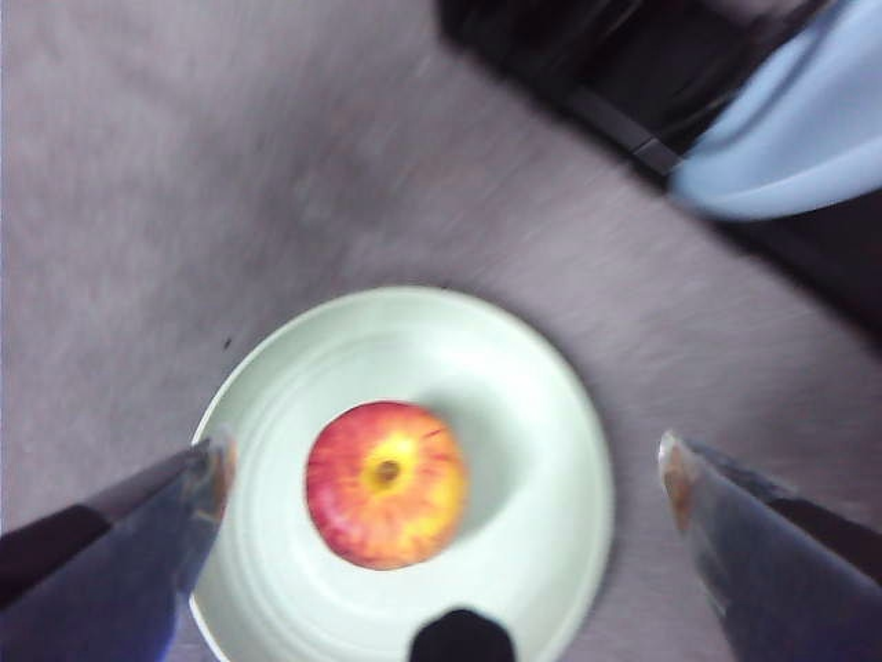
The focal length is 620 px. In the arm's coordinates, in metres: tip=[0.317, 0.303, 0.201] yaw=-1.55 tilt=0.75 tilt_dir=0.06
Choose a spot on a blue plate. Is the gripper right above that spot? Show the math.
Blue plate: pixel (793, 139)
Going straight down, the gripper lands at: (460, 507)
Offset right in the picture ≈ 0.115 m
Offset up in the picture ≈ 0.117 m
Picture right, in the arm's axes = (cos(yaw), sin(yaw)) = (cos(-1.55), sin(-1.55)) = (0.021, -1.000)
Picture up, in the arm's axes = (-sin(yaw), cos(yaw)) = (1.000, 0.021)
Move = offset right × picture right + offset up × picture up = 0.115 × (0.021, -1.000) + 0.117 × (1.000, 0.021) = (0.119, -0.113) m
Target = tip + move = (0.317, 0.303) + (0.119, -0.113) = (0.436, 0.190) m
Length of the move = √(0.119² + (-0.113)²) = 0.164 m
Lined up (within 0.02 m)? 0.164 ≥ 0.02, so no
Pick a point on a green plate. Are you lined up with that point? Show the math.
Green plate: pixel (536, 414)
Going straight down, the gripper lands at: (460, 507)
Offset right in the picture ≈ 0.037 m
Offset up in the picture ≈ 0.049 m
Picture right, in the arm's axes = (cos(yaw), sin(yaw)) = (cos(-1.55), sin(-1.55)) = (0.021, -1.000)
Picture up, in the arm's axes = (-sin(yaw), cos(yaw)) = (1.000, 0.021)
Move = offset right × picture right + offset up × picture up = 0.037 × (0.021, -1.000) + 0.049 × (1.000, 0.021) = (0.050, -0.036) m
Target = tip + move = (0.317, 0.303) + (0.050, -0.036) = (0.367, 0.267) m
Length of the move = √(0.050² + (-0.036)²) = 0.062 m
Lined up (within 0.02 m)? 0.062 ≥ 0.02, so no
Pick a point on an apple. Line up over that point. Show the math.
Apple: pixel (386, 483)
Going straight down, the gripper lands at: (460, 507)
Offset right in the picture ≈ -0.029 m
Offset up in the picture ≈ 0.008 m
Picture right, in the arm's axes = (cos(yaw), sin(yaw)) = (cos(-1.55), sin(-1.55)) = (0.021, -1.000)
Picture up, in the arm's axes = (-sin(yaw), cos(yaw)) = (1.000, 0.021)
Move = offset right × picture right + offset up × picture up = -0.029 × (0.021, -1.000) + 0.008 × (1.000, 0.021) = (0.007, 0.029) m
Target = tip + move = (0.317, 0.303) + (0.007, 0.029) = (0.324, 0.332) m
Length of the move = √(0.007² + 0.029²) = 0.030 m
Lined up to begin with (within 0.02 m)? 0.030 ≥ 0.02, so no
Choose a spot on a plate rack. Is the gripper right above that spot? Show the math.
Plate rack: pixel (607, 71)
Going straight down, the gripper lands at: (460, 507)
Offset right in the picture ≈ 0.081 m
Offset up in the picture ≈ 0.239 m
Picture right, in the arm's axes = (cos(yaw), sin(yaw)) = (cos(-1.55), sin(-1.55)) = (0.021, -1.000)
Picture up, in the arm's axes = (-sin(yaw), cos(yaw)) = (1.000, 0.021)
Move = offset right × picture right + offset up × picture up = 0.081 × (0.021, -1.000) + 0.239 × (1.000, 0.021) = (0.241, -0.076) m
Target = tip + move = (0.317, 0.303) + (0.241, -0.076) = (0.558, 0.227) m
Length of the move = √(0.241² + (-0.076)²) = 0.253 m
Lined up (within 0.02 m)? 0.253 ≥ 0.02, so no
